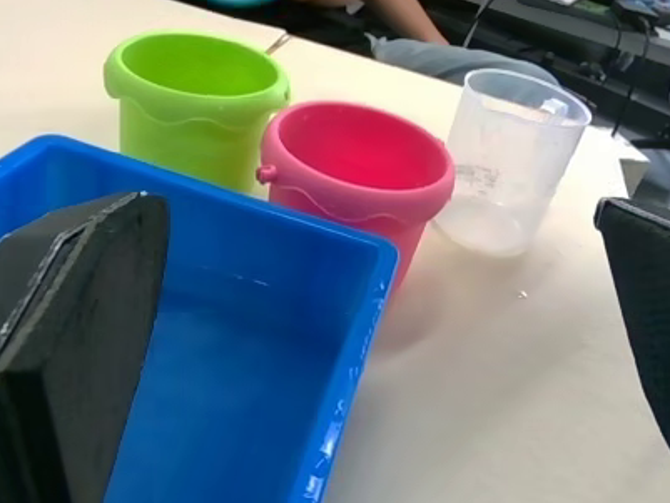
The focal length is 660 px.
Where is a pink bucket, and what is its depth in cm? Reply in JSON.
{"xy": [355, 166], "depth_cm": 41.1}
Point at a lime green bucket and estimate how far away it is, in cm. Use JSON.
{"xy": [197, 96], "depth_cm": 37.0}
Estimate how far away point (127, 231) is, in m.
0.082
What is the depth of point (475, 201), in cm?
44.9
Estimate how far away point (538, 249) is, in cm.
47.1
